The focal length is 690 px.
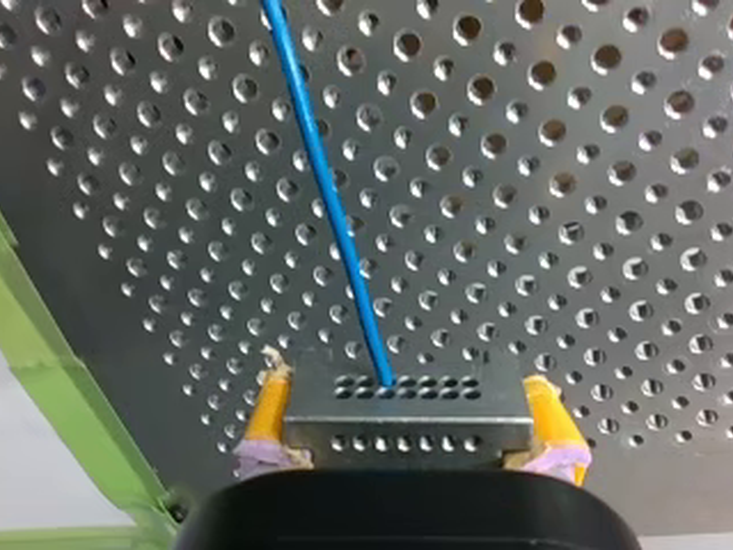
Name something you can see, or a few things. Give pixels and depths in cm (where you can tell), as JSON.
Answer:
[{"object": "blue cable", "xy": [328, 200]}, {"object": "connector", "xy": [404, 422], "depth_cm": 11.1}, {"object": "perforated worktop", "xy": [653, 230], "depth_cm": 24.5}]

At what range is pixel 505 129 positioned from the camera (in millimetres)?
237

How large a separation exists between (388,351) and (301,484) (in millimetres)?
215

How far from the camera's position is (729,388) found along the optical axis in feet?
0.904

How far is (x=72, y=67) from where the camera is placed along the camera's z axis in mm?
259

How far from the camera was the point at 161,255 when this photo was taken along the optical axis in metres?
0.296

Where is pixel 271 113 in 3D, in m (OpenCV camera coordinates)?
(-0.034, -0.058, 0.251)

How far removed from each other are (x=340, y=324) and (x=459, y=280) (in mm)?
58

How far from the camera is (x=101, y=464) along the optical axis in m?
0.386

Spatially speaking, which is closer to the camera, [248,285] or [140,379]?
[248,285]

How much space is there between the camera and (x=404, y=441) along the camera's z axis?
11.3 cm

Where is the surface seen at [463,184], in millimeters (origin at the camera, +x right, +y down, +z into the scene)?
(35, -33, 251)

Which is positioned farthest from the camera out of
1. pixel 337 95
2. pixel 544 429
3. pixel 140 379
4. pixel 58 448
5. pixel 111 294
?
pixel 58 448

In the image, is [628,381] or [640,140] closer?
[640,140]

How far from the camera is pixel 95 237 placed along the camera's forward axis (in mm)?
298

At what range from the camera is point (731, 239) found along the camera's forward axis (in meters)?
0.241

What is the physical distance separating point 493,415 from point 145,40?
0.195m

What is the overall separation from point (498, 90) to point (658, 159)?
0.059 metres
